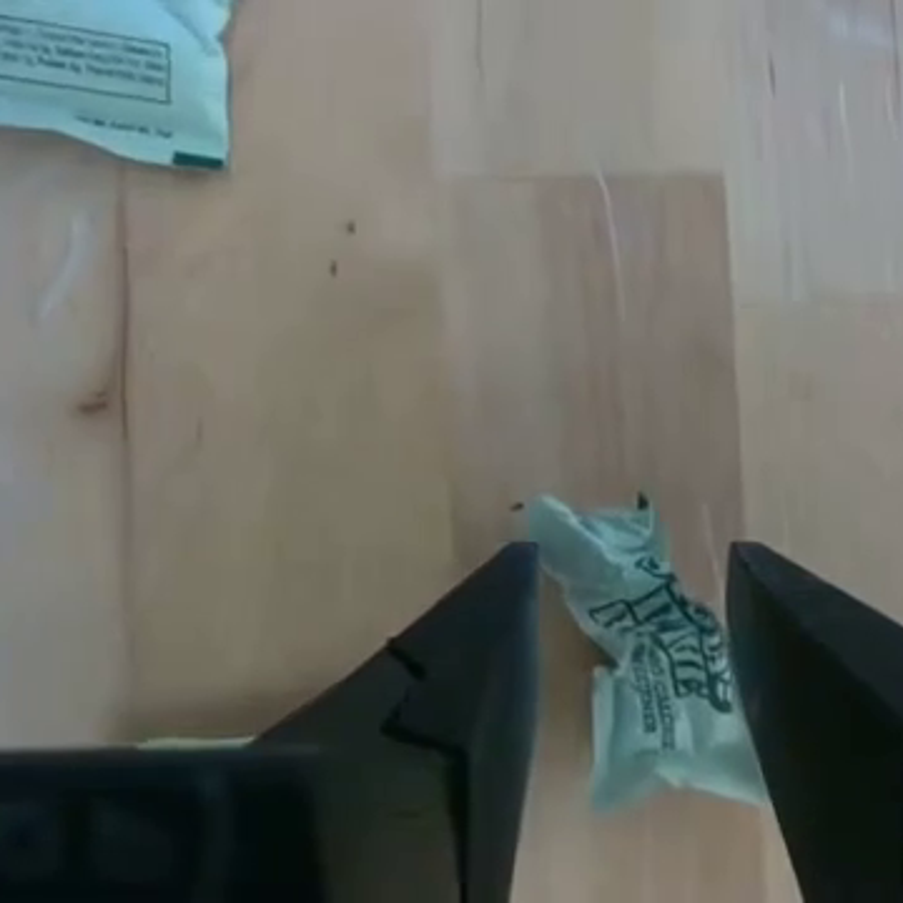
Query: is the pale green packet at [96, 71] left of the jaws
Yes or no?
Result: Yes
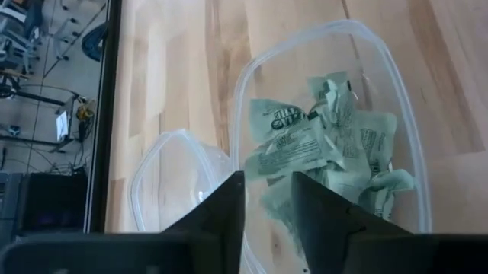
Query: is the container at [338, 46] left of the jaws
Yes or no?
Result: No
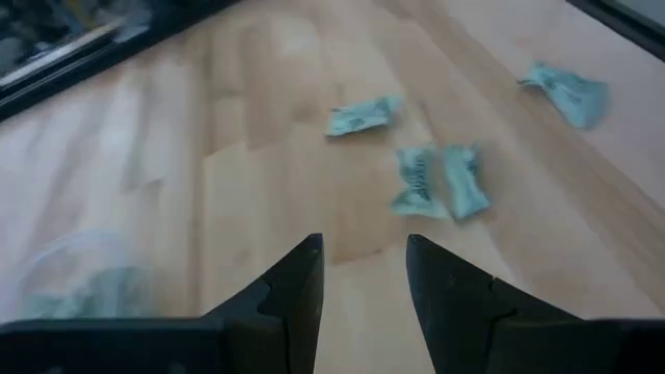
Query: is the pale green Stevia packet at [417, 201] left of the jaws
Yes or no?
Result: No
